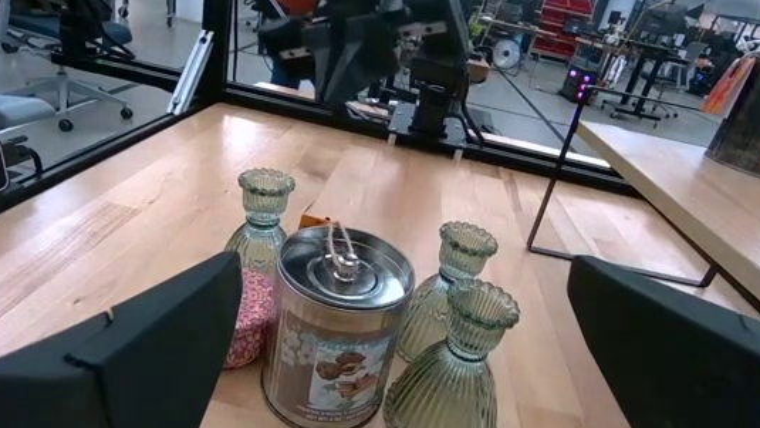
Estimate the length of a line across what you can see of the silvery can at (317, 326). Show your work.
Actual size ~ 6.4 cm
Opposite edges: (273, 314), (393, 348)
Size in the image = sqrt((393 - 273)**2 + (348 - 314)**2) = 125 px
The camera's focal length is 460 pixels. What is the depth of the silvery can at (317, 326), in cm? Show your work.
Distance from the camera = focal length * actual size / size in the image = 460 * 6.4 / 125 = 23.6 cm
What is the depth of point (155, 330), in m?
0.071
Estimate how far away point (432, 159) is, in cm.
69.5
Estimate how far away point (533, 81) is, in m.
3.718
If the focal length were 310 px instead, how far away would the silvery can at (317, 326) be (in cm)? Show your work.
Distance from the camera = focal length * actual size / size in the image = 310 * 6.4 / 125 = 15.9 cm
